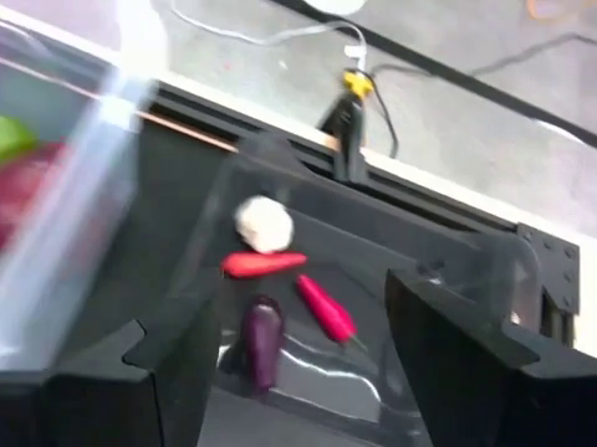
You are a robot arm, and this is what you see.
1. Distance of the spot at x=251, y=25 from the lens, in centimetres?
Around 143.1 centimetres.
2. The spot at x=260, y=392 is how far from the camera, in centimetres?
Around 26.5 centimetres.
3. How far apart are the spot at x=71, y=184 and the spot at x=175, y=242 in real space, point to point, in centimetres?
Around 15.4 centimetres.
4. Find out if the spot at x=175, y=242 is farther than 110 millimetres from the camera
Yep.
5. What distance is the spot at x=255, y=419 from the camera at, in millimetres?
Around 260 millimetres.
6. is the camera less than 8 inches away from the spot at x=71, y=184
Yep.
